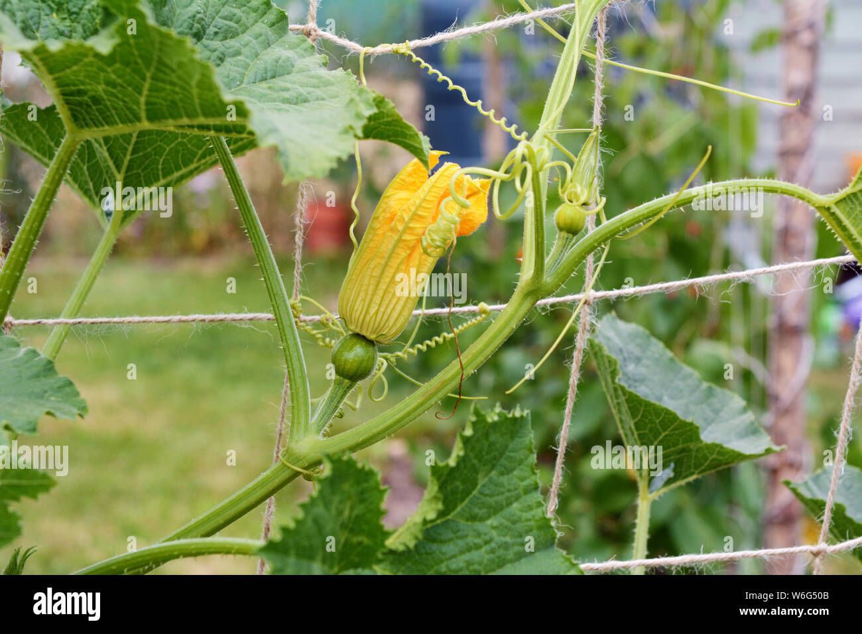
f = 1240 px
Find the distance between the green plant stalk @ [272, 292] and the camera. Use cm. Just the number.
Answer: 63.8
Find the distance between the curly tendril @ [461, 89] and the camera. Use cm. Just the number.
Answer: 72.9
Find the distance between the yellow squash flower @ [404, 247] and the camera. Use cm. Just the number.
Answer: 63.2
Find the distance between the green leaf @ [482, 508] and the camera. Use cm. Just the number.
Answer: 62.0
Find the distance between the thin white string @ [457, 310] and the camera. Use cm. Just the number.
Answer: 69.6
